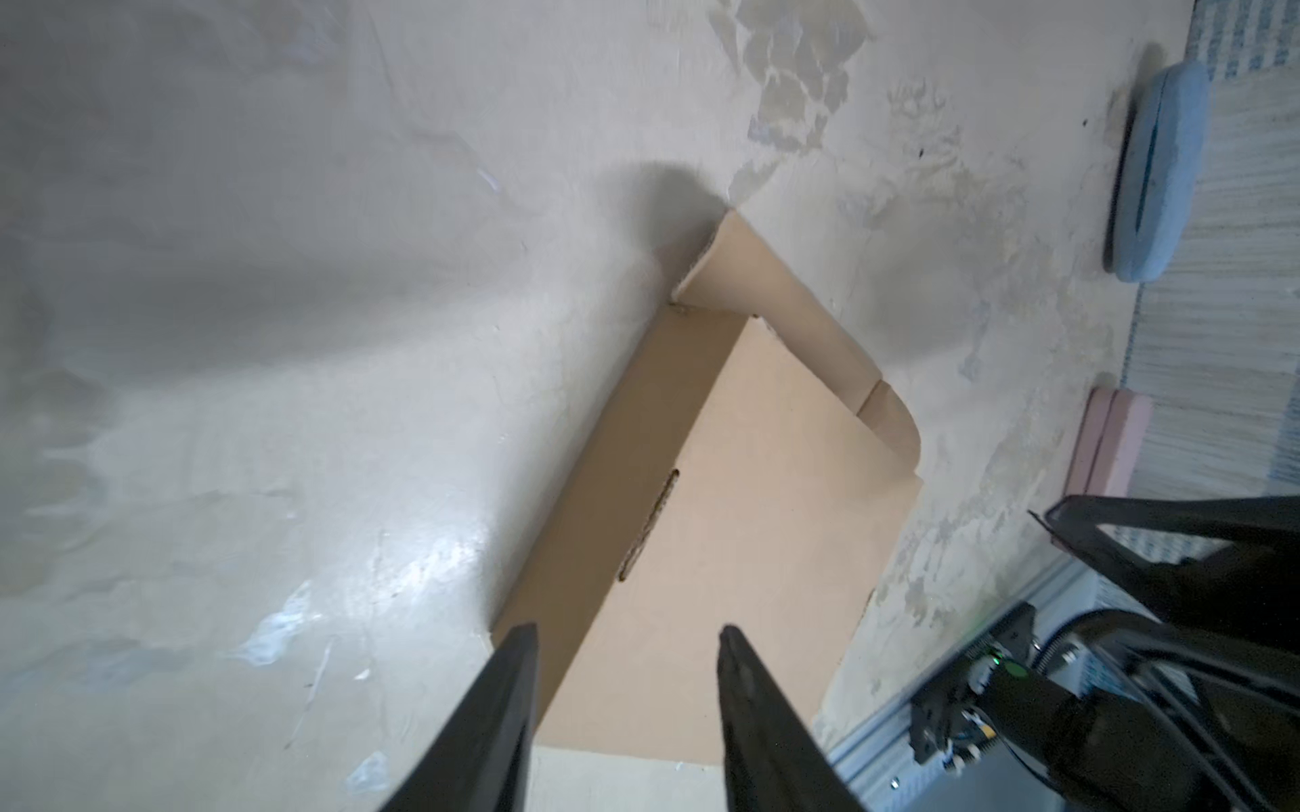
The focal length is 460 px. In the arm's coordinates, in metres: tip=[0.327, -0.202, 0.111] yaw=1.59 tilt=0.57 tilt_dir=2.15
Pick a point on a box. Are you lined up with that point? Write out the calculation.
Box: at (733, 505)
Going straight down, the gripper lands at: (499, 489)
Offset right in the image ~ 0.073 m
Offset up in the image ~ -0.001 m
Image right, in the arm's axes = (cos(yaw), sin(yaw)) = (cos(1.59), sin(1.59)) = (-0.019, 1.000)
Image up, in the arm's axes = (-sin(yaw), cos(yaw)) = (-1.000, -0.019)
Move = offset right * image right + offset up * image up = 0.073 * (-0.019, 1.000) + (-0.001) * (-1.000, -0.019) = (0.000, 0.073) m
Goal = tip + move = (0.327, -0.202) + (0.000, 0.073) = (0.327, -0.129) m
Distance to move = sqrt(0.000**2 + 0.073**2) = 0.073 m
Lined up (within 0.02 m)? 0.073 >= 0.02, so no
